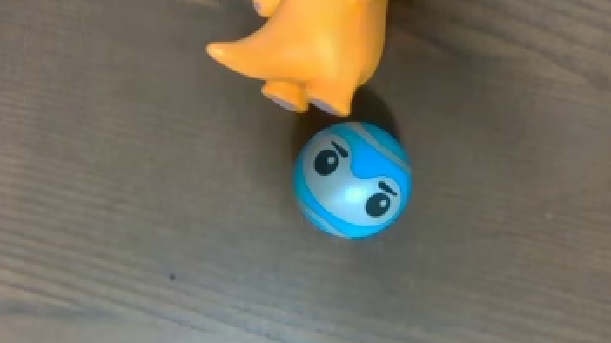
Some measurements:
Would a line sliding down from the top of the photo reach the blue face ball before the orange dinosaur toy?
A) no B) yes
-> A) no
Using screen coordinates where y increases downward, is the dy needed to move a cursor from the orange dinosaur toy to the blue face ball positive or negative?
A) positive B) negative
-> A) positive
